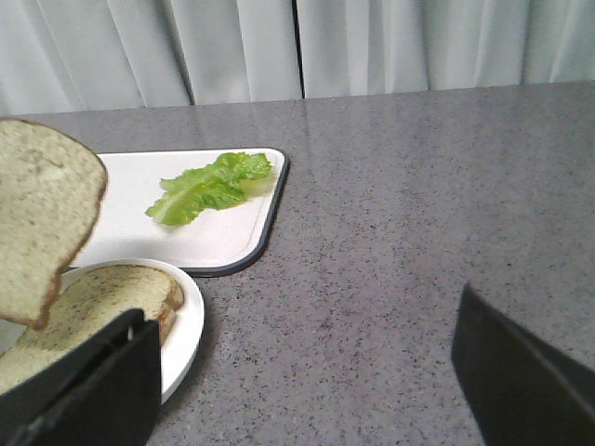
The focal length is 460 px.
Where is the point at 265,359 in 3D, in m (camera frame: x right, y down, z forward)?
(-0.022, 0.109, 0.339)

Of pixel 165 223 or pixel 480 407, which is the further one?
pixel 165 223

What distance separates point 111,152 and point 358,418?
528 millimetres

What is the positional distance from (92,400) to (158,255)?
371 millimetres

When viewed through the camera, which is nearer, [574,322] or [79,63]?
[574,322]

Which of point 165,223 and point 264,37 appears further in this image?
point 264,37

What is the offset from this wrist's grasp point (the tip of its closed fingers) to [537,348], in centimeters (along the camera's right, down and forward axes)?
(4.3, -0.6, -3.0)

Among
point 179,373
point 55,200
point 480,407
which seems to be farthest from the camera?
point 55,200

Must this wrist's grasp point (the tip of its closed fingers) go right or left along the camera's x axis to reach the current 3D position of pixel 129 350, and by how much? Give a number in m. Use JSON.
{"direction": "left", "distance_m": 0.039}

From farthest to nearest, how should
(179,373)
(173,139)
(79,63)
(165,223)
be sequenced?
(79,63) > (173,139) > (165,223) > (179,373)

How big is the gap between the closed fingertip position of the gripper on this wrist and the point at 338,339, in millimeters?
241

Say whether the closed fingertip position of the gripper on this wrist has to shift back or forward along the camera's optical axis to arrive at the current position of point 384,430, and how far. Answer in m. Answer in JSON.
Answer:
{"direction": "forward", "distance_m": 0.169}

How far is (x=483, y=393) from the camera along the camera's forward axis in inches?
3.94

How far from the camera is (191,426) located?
0.303 metres

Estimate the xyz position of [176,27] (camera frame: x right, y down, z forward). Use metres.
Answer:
(-0.186, -0.291, 0.725)

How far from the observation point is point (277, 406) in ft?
1.009

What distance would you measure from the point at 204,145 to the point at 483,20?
43.3cm

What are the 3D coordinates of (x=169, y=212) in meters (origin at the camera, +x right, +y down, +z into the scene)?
(-0.129, 0.000, 0.474)

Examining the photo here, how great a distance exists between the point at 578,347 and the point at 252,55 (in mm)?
594

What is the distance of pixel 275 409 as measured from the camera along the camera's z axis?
1.003ft

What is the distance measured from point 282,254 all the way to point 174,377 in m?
0.158

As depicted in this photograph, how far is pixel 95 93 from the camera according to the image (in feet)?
2.621

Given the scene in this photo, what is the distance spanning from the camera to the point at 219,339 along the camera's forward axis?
1.177ft

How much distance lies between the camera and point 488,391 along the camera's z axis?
98mm

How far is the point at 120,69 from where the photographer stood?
767 millimetres

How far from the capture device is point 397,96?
72.3 cm

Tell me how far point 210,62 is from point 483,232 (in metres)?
0.519
